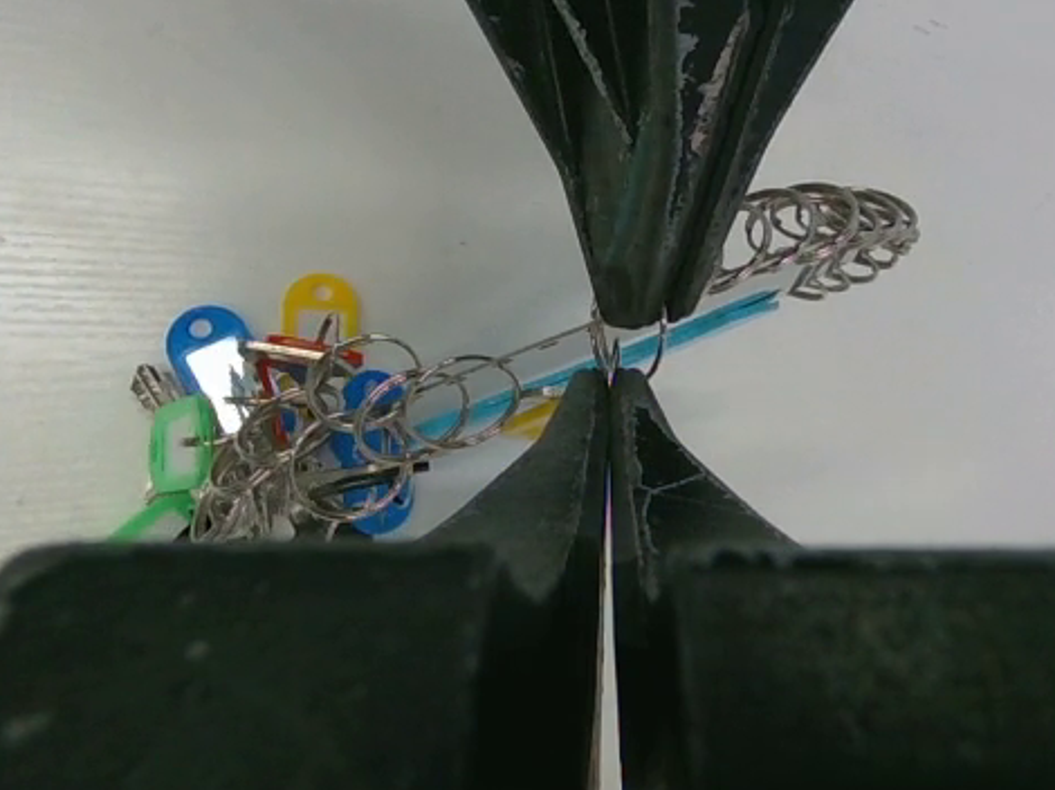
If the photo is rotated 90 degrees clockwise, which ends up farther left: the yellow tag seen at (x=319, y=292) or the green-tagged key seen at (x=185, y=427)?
the green-tagged key
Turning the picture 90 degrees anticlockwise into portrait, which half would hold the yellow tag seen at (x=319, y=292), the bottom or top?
bottom
